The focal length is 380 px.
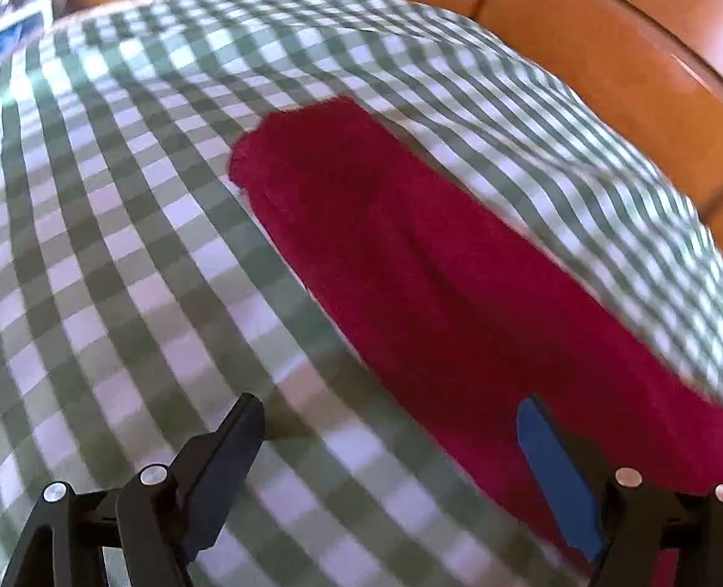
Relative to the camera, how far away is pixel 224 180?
153mm

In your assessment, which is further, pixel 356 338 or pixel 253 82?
pixel 253 82

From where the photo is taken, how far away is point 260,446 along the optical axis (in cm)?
10.1

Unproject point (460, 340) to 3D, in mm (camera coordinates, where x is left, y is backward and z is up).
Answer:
(-36, -134, -17)

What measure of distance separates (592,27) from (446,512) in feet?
1.639

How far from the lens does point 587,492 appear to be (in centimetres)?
6.3

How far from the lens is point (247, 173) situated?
0.151 meters

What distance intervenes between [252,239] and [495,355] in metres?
0.101

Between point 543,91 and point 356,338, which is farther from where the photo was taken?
point 543,91

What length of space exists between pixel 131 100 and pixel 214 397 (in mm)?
177

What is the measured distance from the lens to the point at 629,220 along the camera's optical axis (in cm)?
22.0

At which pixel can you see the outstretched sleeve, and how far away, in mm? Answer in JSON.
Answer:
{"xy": [389, 233], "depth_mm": 149}

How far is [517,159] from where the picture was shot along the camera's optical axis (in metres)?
0.210

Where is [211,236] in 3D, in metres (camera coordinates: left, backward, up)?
(0.057, -0.136, 0.022)

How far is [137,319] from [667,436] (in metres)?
0.225

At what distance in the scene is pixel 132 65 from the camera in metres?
0.185

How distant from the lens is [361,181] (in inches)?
6.24
